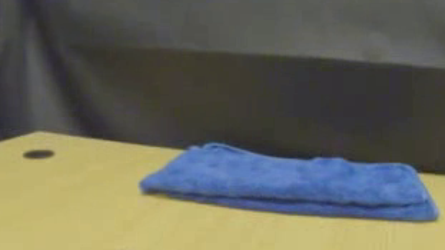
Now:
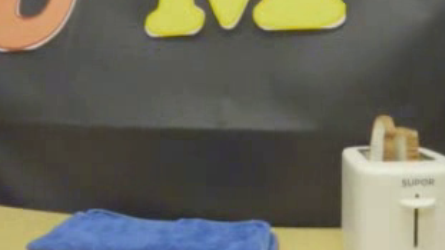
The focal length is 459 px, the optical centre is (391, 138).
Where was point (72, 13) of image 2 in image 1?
out of view
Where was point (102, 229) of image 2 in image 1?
[229, 165]
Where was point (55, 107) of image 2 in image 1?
[170, 34]
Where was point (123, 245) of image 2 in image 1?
[259, 182]
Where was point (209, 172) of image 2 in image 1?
[349, 110]
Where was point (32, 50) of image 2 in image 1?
out of view
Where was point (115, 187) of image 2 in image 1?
[236, 122]
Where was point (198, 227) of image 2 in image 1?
[337, 168]
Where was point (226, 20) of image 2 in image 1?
out of view
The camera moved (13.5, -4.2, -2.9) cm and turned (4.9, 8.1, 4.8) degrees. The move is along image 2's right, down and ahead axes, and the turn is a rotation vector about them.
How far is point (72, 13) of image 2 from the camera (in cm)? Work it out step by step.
Same point in image 1: out of view, so can't triangulate
Depth by eye ≈ 67.9 cm
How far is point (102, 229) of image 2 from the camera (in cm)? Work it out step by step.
Same point in image 1: (229, 165)
Lens distortion: too large to triangulate
Depth by eye ≈ 57.4 cm
